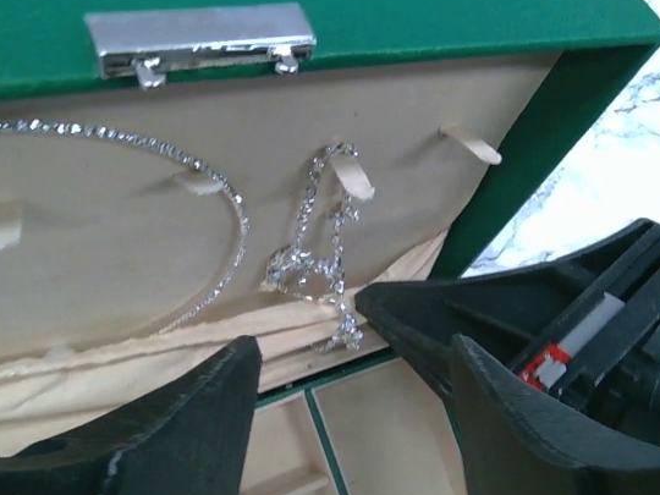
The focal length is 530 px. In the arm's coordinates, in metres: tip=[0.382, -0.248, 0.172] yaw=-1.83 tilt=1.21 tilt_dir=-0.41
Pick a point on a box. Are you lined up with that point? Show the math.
Box: at (48, 237)
Spot straight below the gripper: (279, 385)
Gap right in the image ≈ -0.078 m
Gap up in the image ≈ 0.021 m
Image right, in the arm's axes = (cos(yaw), sin(yaw)) = (cos(-1.83), sin(-1.83)) = (-0.256, -0.967)
Image up, in the arm's axes = (-sin(yaw), cos(yaw)) = (0.967, -0.256)
Move = gap right × image right + gap up × image up = -0.078 × (-0.256, -0.967) + 0.021 × (0.967, -0.256) = (0.040, 0.070) m
New position = tip + move = (0.382, -0.248) + (0.040, 0.070) = (0.422, -0.178) m
Length of the move = √(0.040² + 0.070²) = 0.081 m
Lined up (within 0.02 m)? 0.081 ≥ 0.02, so no
